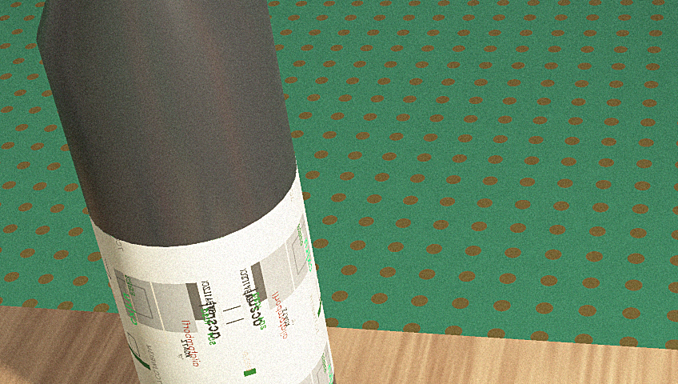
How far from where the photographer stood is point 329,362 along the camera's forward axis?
22.95 inches

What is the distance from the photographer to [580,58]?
83.88 inches

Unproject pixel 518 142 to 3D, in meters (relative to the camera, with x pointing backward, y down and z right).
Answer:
(-1.957, -0.076, 0.273)

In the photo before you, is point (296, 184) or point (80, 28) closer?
point (80, 28)

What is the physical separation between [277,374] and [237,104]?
0.433ft

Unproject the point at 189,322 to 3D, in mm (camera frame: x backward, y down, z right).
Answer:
(-520, 53, -60)

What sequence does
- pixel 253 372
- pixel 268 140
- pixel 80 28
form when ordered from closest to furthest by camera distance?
pixel 80 28 → pixel 268 140 → pixel 253 372

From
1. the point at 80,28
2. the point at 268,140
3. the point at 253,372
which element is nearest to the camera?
the point at 80,28

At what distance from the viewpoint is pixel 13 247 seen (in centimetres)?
190.6

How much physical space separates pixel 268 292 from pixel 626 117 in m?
1.531

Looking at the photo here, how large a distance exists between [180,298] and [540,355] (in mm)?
213

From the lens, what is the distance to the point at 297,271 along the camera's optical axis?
0.535 m

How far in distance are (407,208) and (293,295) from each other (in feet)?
4.352

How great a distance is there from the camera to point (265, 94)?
0.486 meters

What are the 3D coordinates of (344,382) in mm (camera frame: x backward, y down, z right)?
(-647, 95, 3)

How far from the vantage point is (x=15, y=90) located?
90.20 inches

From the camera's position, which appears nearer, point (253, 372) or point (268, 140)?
point (268, 140)

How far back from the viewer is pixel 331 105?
83.18 inches

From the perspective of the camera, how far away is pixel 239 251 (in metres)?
0.505

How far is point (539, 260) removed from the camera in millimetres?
1725

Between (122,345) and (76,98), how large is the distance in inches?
9.96

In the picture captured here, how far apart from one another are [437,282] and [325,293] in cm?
15.1
